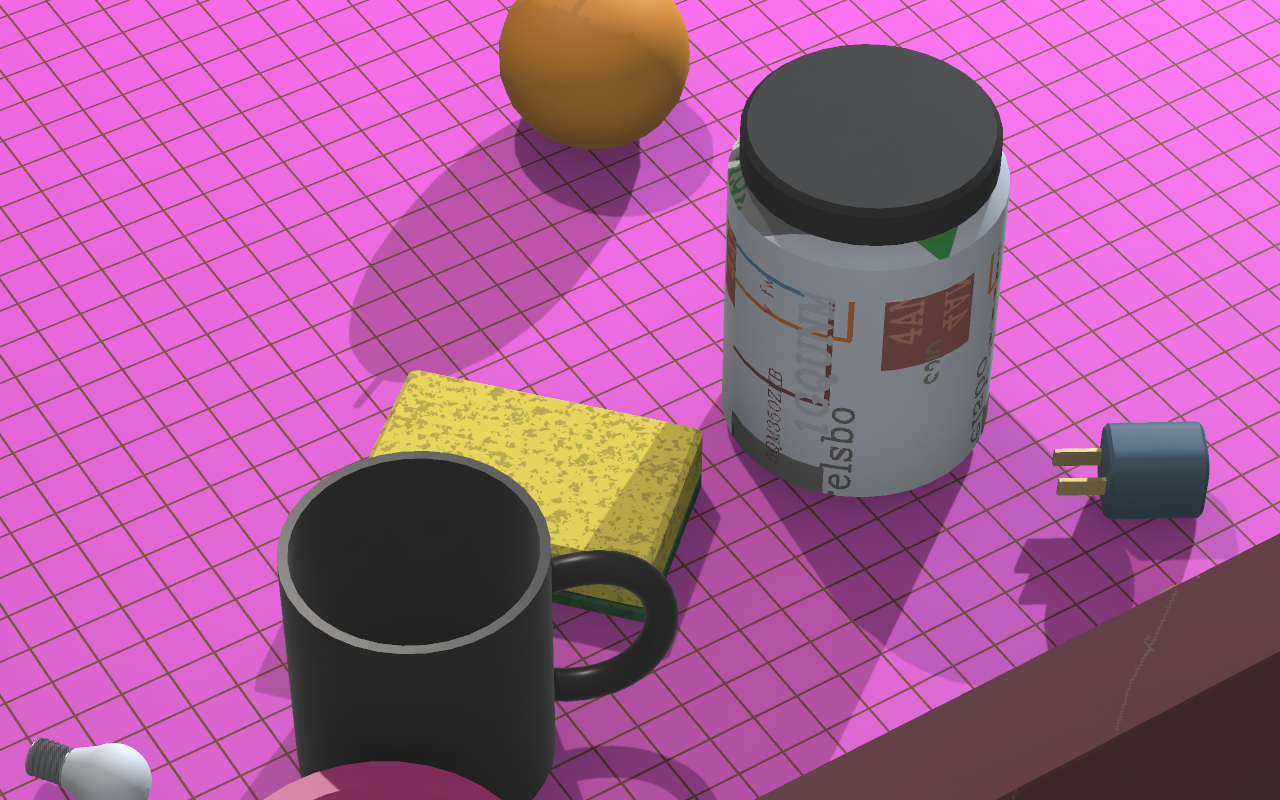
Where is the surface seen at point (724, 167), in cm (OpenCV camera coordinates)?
(2.9, -8.1, 123.5)

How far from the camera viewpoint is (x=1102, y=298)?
118.9 cm

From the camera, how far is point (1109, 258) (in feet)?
3.945

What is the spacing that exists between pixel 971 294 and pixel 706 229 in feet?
0.533

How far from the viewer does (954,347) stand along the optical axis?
108.2 cm

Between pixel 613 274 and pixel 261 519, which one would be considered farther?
pixel 613 274

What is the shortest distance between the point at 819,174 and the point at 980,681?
161mm

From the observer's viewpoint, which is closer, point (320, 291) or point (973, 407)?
point (973, 407)

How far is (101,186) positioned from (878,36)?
28.4 cm

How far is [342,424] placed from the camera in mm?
1147

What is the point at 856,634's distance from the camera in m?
1.084

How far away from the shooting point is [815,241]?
105.0cm

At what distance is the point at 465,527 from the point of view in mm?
1036

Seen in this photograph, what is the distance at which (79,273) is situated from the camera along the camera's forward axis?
47.11 inches

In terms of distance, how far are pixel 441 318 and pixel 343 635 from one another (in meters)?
0.230

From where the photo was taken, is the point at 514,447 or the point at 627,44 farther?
the point at 627,44

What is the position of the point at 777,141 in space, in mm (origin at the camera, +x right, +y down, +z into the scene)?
(41, -77, 1057)
